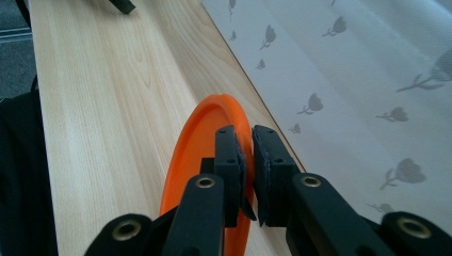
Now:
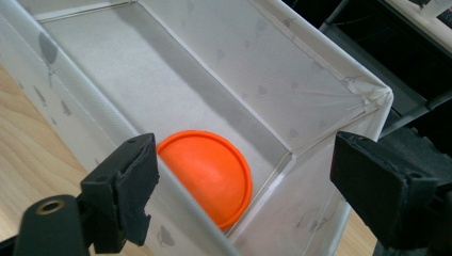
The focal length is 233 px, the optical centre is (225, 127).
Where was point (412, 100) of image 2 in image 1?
out of view
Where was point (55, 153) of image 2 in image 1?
[246, 96]
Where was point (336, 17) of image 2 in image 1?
out of view
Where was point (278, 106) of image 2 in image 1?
out of view
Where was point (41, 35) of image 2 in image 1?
out of view
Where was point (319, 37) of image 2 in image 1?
out of view
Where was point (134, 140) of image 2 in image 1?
on the gripper
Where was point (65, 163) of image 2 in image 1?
[253, 106]
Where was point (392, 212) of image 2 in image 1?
on the gripper
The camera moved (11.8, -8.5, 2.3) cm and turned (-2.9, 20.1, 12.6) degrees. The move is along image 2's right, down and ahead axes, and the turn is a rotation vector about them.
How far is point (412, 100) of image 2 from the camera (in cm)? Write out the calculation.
In image 1: out of view, so can't triangulate
Estimated depth ≈ 141.2 cm
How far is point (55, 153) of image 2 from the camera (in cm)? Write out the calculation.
In image 1: (246, 96)
Lens distortion: small
With the camera's turn undone = (246, 96) rotated by (2.9, -20.1, -12.6) degrees = (154, 88)
Shift in x = 154 − 55 = 99 px
Pixels from centre = 154 − 225 = -71 px
Depth = (focal length × move right − pixels from centre × move ahead) / shift = (233 × 11.8 − (-71) × 2.3) / 99 = (2749.4 − (-163.3)) / 99 = 2912.7 / 99 = 29.4 cm
